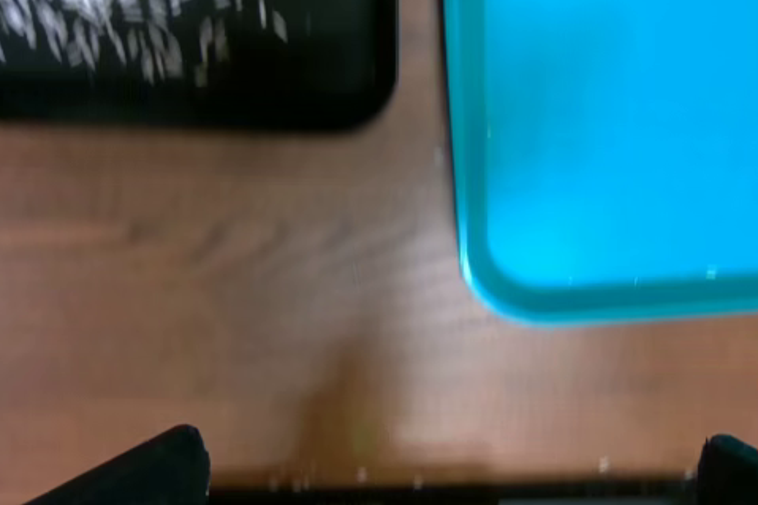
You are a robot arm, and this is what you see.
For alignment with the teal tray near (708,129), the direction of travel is right.
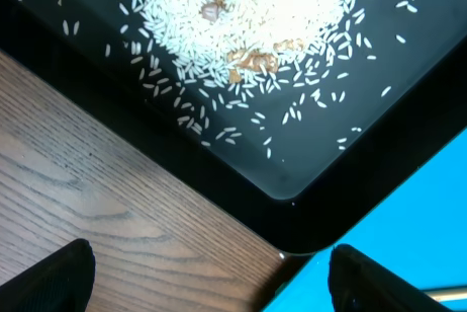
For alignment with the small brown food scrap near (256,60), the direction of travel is right.
